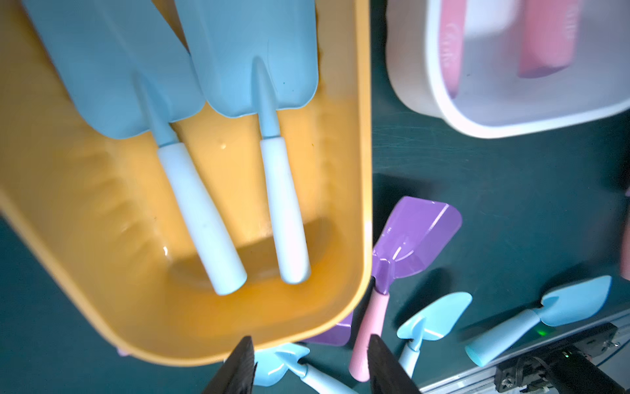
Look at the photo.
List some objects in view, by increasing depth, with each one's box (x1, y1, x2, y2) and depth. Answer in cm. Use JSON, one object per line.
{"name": "light blue toy trowel", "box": [22, 0, 247, 295], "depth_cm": 12.6}
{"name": "yellow plastic bin", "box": [0, 0, 372, 366], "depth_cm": 13.4}
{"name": "light blue toy trowel", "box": [175, 0, 318, 284], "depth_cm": 13.7}
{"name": "pink toy shovel", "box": [349, 196, 462, 382], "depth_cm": 20.3}
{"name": "purple toy scoop", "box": [303, 312, 353, 346], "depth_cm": 23.7}
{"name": "light blue toy trowel", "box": [397, 292, 472, 377], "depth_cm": 27.2}

